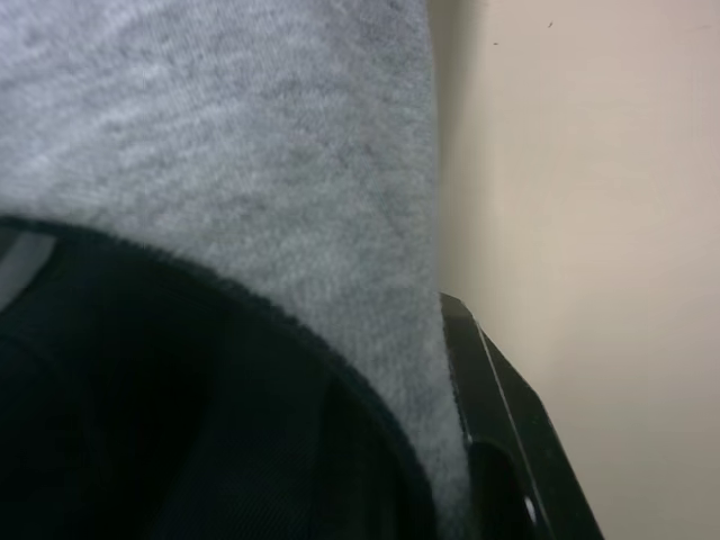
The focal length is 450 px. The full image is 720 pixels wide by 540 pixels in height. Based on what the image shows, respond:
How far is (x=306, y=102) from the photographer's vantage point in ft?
0.192

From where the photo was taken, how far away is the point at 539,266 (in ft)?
0.440

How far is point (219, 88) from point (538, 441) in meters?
0.063

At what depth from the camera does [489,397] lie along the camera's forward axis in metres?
0.065

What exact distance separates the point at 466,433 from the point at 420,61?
0.208ft

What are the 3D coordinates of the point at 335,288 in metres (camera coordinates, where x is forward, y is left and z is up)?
(0.055, 0.003, -0.002)

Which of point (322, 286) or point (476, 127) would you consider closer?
point (322, 286)

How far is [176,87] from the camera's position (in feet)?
0.184

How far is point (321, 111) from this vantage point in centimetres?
5.9

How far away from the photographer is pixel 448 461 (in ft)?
0.190

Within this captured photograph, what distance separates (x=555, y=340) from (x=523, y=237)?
3.2cm

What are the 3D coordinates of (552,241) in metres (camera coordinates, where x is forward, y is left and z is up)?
(0.134, -0.058, 0.009)

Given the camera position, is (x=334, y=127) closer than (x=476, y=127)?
Yes

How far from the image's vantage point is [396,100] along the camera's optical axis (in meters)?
0.071

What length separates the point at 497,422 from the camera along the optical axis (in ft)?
0.201

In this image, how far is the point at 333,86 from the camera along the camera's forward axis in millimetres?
61

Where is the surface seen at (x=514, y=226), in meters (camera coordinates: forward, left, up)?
(0.137, -0.048, 0.014)

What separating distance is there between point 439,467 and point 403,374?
0.043 feet

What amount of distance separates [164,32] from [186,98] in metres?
0.010

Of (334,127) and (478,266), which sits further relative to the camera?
(478,266)
